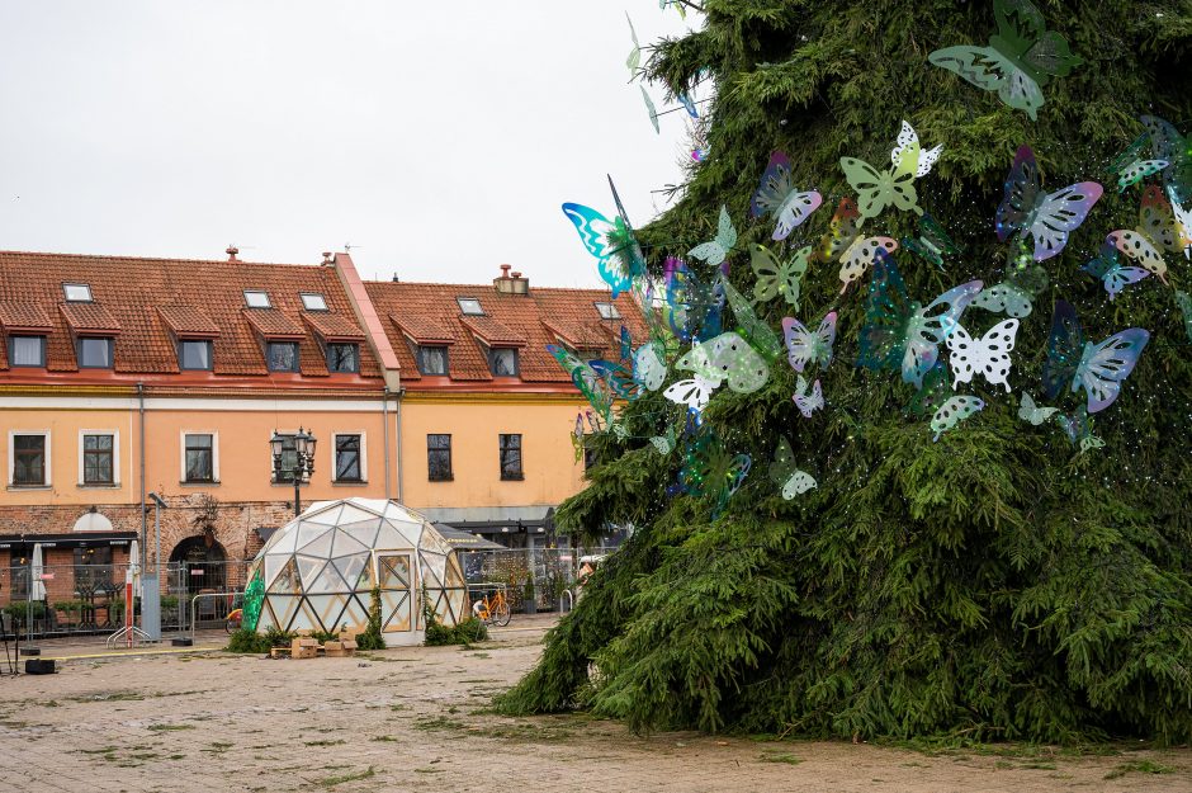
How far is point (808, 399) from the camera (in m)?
10.547
